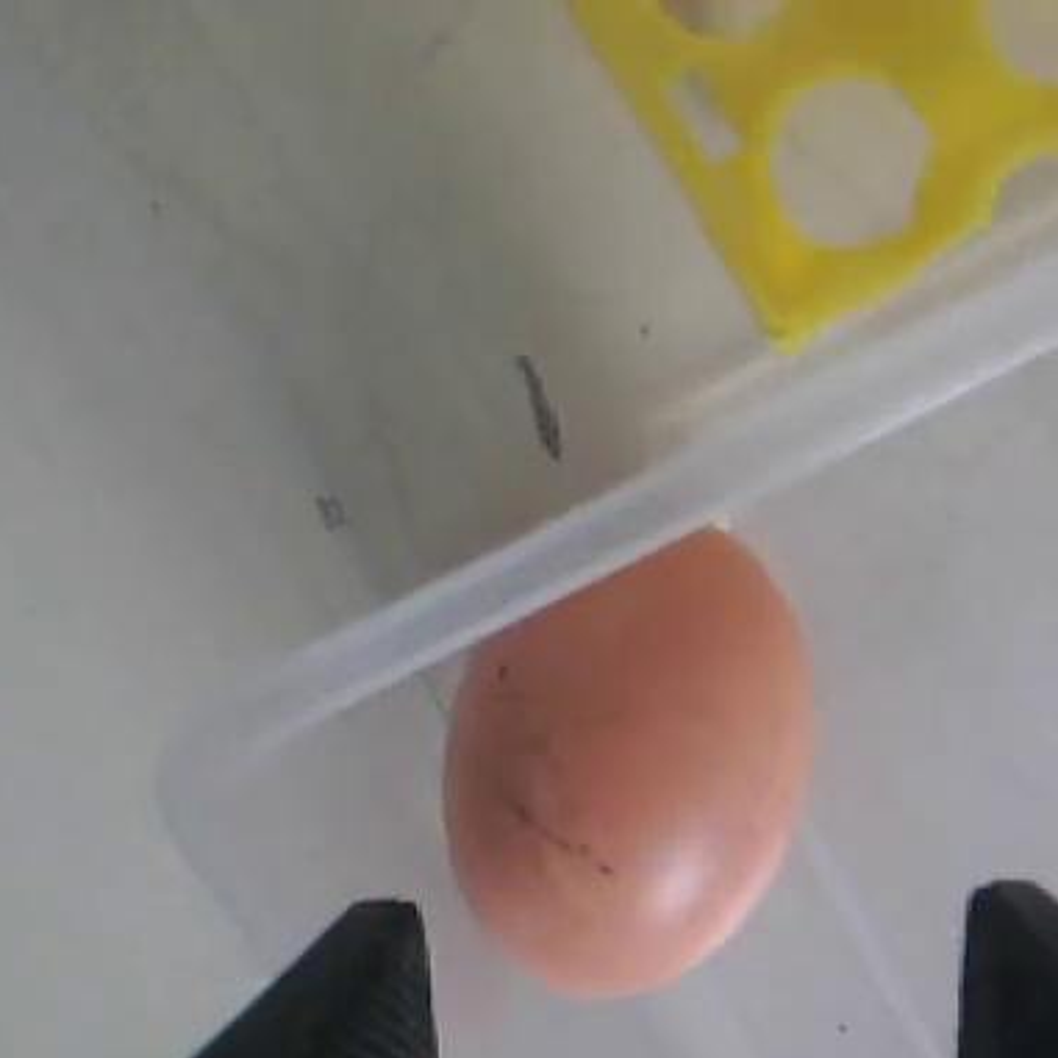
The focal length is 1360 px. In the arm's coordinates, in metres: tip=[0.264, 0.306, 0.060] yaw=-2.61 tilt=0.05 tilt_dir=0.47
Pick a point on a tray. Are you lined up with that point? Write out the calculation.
Tray: at (767, 251)
Going straight down, the gripper lands at: (698, 854)
Gap right in the image ≈ 0.005 m
Gap up in the image ≈ 0.060 m
Image right, in the arm's axes = (cos(yaw), sin(yaw)) = (cos(-2.61), sin(-2.61)) = (-0.862, -0.507)
Image up, in the arm's axes = (-sin(yaw), cos(yaw)) = (0.507, -0.862)
Move = gap right * image right + gap up * image up = 0.005 * (-0.862, -0.507) + 0.060 * (0.507, -0.862) = (0.026, -0.054) m
Target = tip + move = (0.264, 0.306) + (0.026, -0.054) = (0.290, 0.252) m
Length of the move = sqrt(0.026^2 + (-0.054)^2) = 0.060 m
Lined up (within 0.02 m)? 0.060 >= 0.02, so no
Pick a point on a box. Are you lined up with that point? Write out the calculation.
Box: at (540, 570)
Going straight down, the gripper lands at: (698, 854)
Gap right in the image ≈ -0.022 m
Gap up in the image ≈ 0.015 m
Image right, in the arm's axes = (cos(yaw), sin(yaw)) = (cos(-2.61), sin(-2.61)) = (-0.862, -0.507)
Image up, in the arm's axes = (-sin(yaw), cos(yaw)) = (0.507, -0.862)
Move = gap right * image right + gap up * image up = -0.022 * (-0.862, -0.507) + 0.015 * (0.507, -0.862) = (0.027, -0.002) m
Target = tip + move = (0.264, 0.306) + (0.027, -0.002) = (0.291, 0.304) m
Length of the move = sqrt(0.027^2 + (-0.002)^2) = 0.027 m
Lined up (within 0.02 m)? 0.027 >= 0.02, so no
